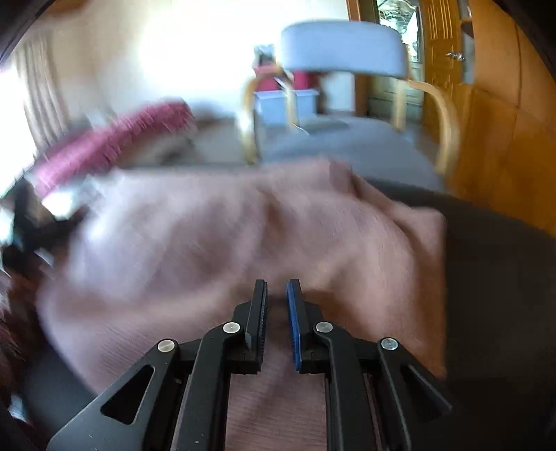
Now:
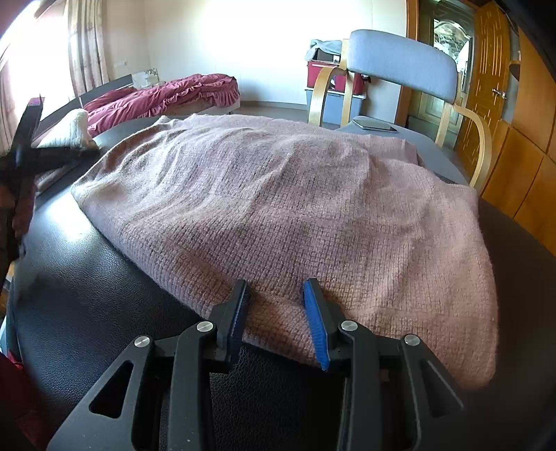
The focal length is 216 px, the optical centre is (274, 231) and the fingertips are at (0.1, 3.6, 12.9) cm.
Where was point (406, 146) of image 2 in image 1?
[332, 169]
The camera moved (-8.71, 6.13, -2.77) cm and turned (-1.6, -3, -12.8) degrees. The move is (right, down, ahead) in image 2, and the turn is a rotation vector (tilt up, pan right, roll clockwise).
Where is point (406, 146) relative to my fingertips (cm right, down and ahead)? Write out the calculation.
Same point in image 1: (332, 169)
Lens distortion: too large to triangulate
Estimated depth ≈ 21.0 cm
Right of the camera ≈ 15.9 cm
Down from the camera ≈ -10.3 cm
From the fingertips = (right, down, depth) - fingertips = (15.9, -10.3, 21.0) - (0.1, 3.6, 12.9) = (15.8, -13.9, 8.1) cm
Between the fingers? no
